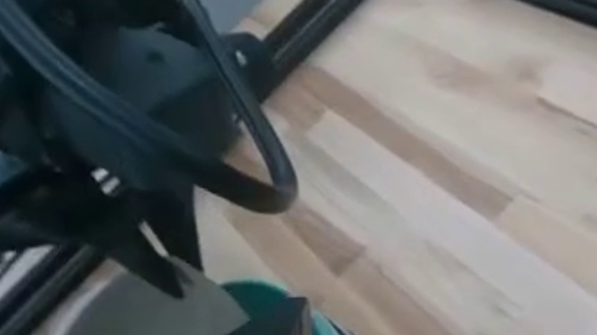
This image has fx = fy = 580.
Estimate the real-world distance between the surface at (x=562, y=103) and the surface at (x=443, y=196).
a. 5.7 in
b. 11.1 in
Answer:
a.
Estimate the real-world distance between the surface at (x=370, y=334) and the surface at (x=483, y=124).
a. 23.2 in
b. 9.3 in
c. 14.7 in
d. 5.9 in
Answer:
b.
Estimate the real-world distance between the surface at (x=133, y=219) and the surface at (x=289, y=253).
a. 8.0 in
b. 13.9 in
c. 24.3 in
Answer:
b.
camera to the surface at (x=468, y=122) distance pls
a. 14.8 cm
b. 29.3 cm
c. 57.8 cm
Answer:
c.
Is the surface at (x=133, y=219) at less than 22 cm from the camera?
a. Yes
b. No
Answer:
b.
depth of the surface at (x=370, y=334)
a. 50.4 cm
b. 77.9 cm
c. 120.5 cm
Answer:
a.
